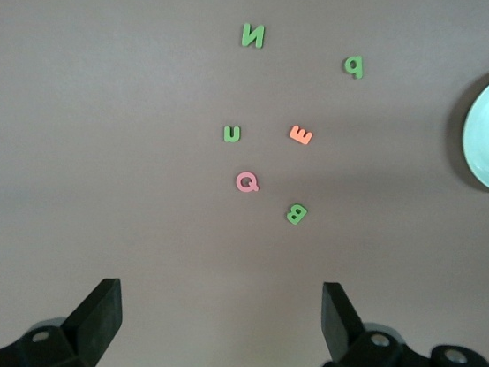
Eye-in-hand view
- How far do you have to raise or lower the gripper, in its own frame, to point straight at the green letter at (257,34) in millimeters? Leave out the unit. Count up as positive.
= +227
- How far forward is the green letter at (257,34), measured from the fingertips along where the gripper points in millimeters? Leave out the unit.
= 355
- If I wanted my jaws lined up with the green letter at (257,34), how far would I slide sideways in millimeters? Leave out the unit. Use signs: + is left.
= -29
